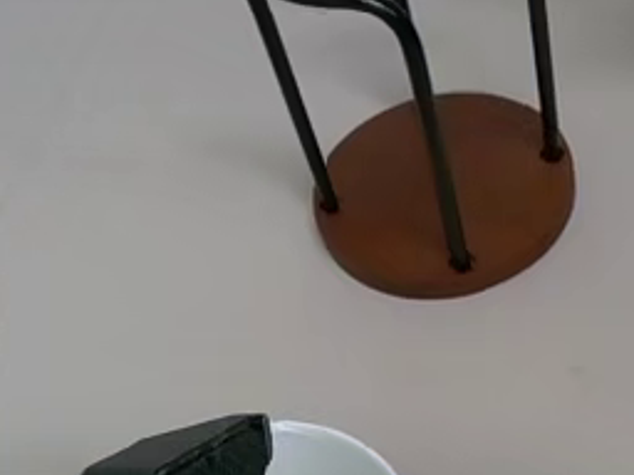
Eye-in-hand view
Tell me the distance from the camera to the spot at (464, 312). Answer in millimeters. Answer: 355
Give me the direct distance from the spot at (130, 347) to the spot at (53, 110). Answer in millimeters. Answer: 154
Give me the range from the camera to the spot at (447, 189). Answer in millimeters. Answer: 342
From where this photo was taken, how far away is the spot at (53, 110)? Answer in millimeters. Answer: 493
Which is the closer of the two, the spot at (11, 77) or the spot at (226, 315)? Answer: spot at (226, 315)
At what distance from the camera does the spot at (290, 315) appear? Answer in millimeters. Answer: 376
What distance is there between the spot at (290, 315) and the spot at (226, 315)? Answer in millimeters. Answer: 26
what depth is the spot at (130, 347) at
Answer in millimeters. Answer: 388
